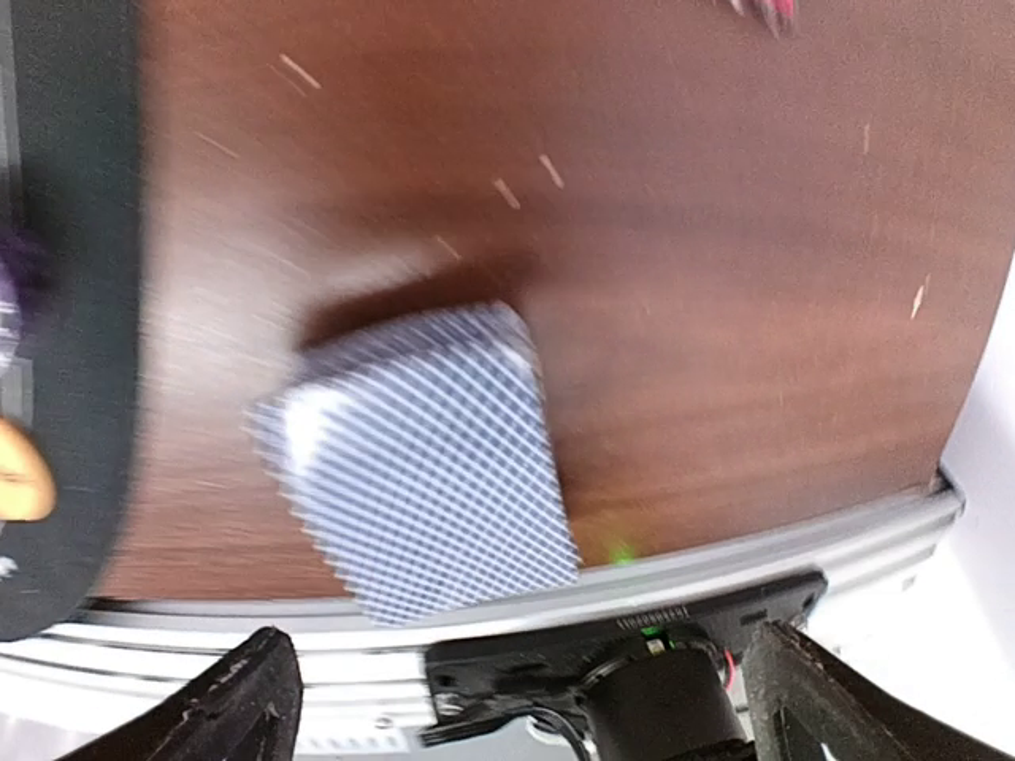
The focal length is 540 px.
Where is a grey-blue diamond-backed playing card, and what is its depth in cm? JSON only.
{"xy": [403, 444], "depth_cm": 11.7}
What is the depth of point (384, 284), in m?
0.125
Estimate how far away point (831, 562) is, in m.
0.227
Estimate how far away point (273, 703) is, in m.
0.080
